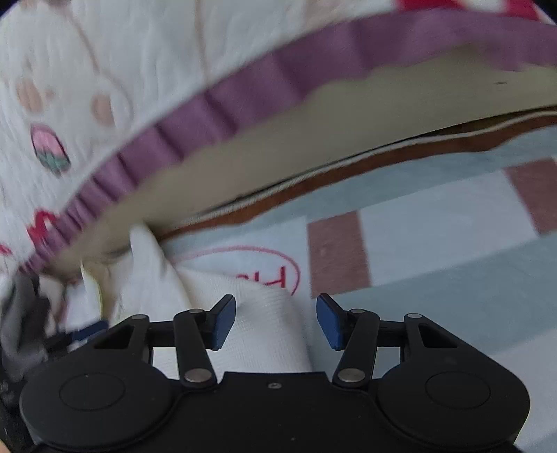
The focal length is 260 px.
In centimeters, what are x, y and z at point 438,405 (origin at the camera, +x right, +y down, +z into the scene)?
(3.7, 3.7, 4.0)

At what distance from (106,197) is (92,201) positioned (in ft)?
0.116

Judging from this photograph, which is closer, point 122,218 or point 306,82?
point 306,82

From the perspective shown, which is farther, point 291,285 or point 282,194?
point 282,194

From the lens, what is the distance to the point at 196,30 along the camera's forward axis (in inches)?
4.87

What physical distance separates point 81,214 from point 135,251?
0.109 metres

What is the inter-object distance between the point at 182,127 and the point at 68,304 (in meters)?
0.532

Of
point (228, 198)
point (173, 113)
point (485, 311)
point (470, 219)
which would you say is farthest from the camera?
point (228, 198)

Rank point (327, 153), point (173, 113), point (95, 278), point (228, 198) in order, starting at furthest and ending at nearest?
1. point (95, 278)
2. point (228, 198)
3. point (327, 153)
4. point (173, 113)

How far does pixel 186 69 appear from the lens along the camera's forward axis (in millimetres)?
149

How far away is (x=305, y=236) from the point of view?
0.706ft

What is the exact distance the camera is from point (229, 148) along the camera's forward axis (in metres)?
0.216

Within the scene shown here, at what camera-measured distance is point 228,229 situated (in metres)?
0.268

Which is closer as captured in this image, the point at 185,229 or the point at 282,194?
the point at 282,194

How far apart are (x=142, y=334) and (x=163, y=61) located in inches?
6.96

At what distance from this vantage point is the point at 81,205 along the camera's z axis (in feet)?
0.913

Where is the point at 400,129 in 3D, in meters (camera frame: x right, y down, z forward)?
(0.110, -0.095, 0.187)

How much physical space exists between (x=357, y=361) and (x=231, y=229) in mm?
218

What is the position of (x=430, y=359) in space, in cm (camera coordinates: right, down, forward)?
(4.4, 3.3, 5.7)

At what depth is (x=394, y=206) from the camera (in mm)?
185

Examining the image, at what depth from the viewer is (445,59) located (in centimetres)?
12.2

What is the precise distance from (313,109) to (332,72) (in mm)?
37

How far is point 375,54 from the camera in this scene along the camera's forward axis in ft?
0.414
